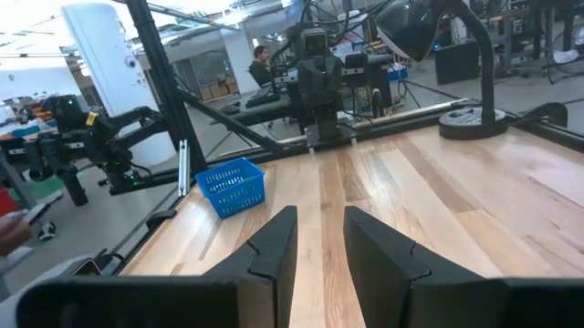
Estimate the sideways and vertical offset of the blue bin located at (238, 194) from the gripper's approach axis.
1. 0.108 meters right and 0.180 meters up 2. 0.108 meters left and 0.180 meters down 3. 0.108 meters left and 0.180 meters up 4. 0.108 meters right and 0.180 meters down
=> 2.
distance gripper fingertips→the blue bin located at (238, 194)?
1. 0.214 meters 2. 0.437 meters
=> 2.
